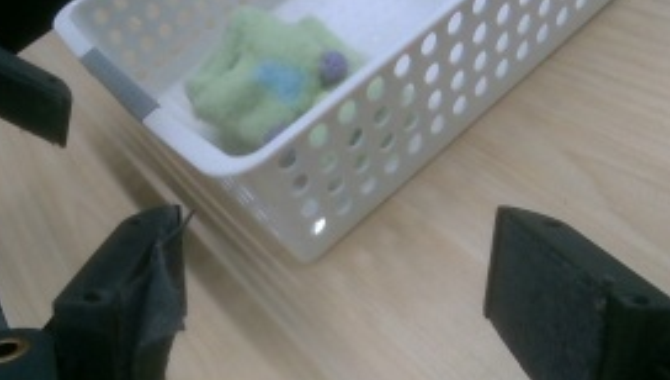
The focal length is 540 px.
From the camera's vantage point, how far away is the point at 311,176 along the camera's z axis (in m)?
0.212

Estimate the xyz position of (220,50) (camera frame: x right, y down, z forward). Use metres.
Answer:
(-0.063, -0.076, 0.292)

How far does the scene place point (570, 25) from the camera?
0.942 feet

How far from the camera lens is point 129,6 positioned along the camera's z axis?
1.066ft

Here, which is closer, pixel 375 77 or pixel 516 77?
pixel 375 77

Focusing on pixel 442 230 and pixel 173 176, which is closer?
pixel 442 230

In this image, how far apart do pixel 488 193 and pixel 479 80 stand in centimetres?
5.3

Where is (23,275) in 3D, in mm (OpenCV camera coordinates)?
(-183, 50, 296)

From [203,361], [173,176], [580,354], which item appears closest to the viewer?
[580,354]

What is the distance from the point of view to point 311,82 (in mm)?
262

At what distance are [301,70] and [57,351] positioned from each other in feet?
0.699

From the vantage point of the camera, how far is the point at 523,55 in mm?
272

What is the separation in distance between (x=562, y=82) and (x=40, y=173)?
32.6 cm

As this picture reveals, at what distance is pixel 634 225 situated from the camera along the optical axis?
22.4 centimetres

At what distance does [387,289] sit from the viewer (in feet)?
0.763

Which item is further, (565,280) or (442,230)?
(442,230)

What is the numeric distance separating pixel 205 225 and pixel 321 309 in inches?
3.37

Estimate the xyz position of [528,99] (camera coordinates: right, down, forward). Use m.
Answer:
(0.096, -0.045, 0.279)

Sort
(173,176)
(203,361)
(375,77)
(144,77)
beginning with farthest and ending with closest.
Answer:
(144,77) → (173,176) → (203,361) → (375,77)

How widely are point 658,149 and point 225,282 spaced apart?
20.3cm

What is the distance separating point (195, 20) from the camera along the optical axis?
0.359 metres

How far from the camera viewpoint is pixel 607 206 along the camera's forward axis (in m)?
0.233
